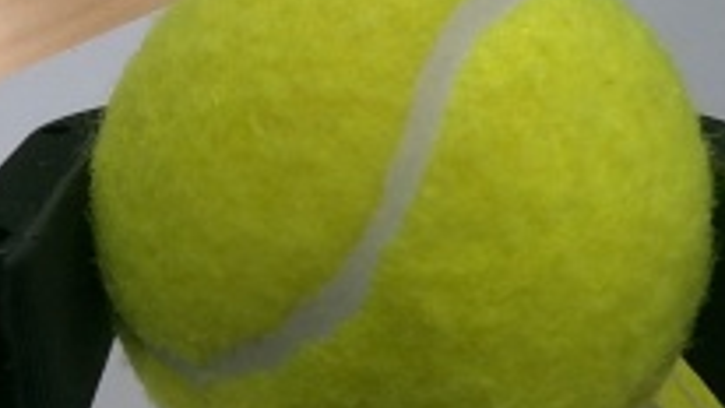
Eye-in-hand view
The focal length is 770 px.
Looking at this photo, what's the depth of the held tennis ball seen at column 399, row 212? about 55 mm
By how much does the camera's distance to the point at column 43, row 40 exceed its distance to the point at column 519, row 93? about 326 mm
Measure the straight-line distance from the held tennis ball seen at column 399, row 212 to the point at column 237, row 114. about 14 mm
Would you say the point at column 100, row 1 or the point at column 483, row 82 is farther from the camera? the point at column 100, row 1
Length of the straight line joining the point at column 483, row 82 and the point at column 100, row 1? about 394 mm
